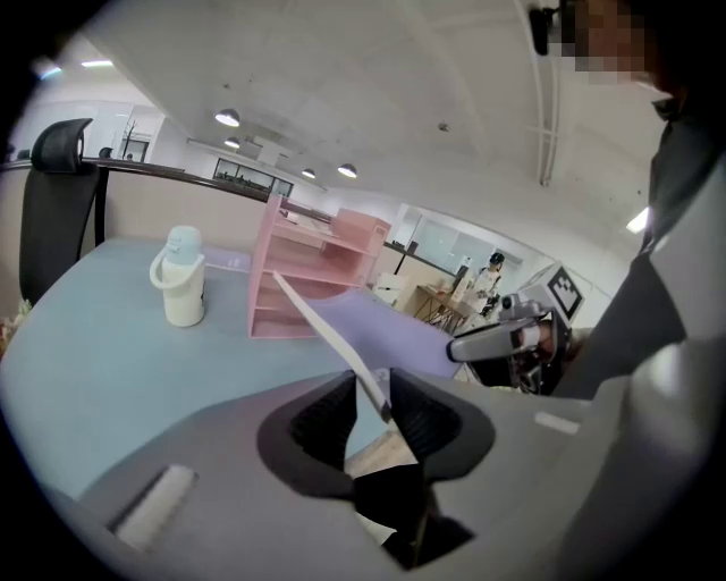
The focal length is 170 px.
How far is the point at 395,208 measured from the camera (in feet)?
15.774

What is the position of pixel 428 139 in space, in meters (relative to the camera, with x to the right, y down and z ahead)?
(1.426, -3.305, 2.964)

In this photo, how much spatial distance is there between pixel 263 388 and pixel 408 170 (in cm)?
514.4

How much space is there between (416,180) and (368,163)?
1848mm

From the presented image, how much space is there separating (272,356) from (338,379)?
10.86 inches

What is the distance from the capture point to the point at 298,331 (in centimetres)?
39.1

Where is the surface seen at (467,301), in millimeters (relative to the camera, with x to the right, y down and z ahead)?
(1667, 239, 2491)

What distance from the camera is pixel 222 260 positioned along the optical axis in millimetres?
509

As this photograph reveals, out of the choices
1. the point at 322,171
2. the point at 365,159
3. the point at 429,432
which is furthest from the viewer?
the point at 322,171

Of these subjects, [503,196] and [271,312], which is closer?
[271,312]

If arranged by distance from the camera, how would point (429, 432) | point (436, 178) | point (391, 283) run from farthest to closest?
point (436, 178), point (391, 283), point (429, 432)

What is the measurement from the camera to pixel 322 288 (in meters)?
0.523

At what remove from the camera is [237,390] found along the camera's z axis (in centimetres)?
20.4

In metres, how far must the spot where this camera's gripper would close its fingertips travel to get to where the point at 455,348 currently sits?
0.108

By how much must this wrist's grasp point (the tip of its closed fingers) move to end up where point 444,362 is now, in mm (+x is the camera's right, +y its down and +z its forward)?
(79, 30, 58)

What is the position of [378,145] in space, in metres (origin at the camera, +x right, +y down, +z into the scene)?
(0.380, -3.855, 3.868)

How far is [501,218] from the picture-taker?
275.8 centimetres

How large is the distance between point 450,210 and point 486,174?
1.157 meters

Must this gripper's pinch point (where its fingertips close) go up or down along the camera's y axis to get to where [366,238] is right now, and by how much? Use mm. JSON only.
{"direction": "up", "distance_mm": 177}

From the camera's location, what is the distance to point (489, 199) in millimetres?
2873

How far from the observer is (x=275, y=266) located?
0.299 meters

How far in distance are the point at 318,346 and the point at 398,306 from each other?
1.509 metres

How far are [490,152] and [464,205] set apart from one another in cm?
128.5

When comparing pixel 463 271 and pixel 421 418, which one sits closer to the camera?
pixel 421 418

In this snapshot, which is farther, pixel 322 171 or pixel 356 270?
pixel 322 171

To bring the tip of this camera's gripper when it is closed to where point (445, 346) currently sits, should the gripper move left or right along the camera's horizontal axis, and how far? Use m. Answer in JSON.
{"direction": "right", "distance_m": 0.083}

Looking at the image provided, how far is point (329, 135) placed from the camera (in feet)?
12.799
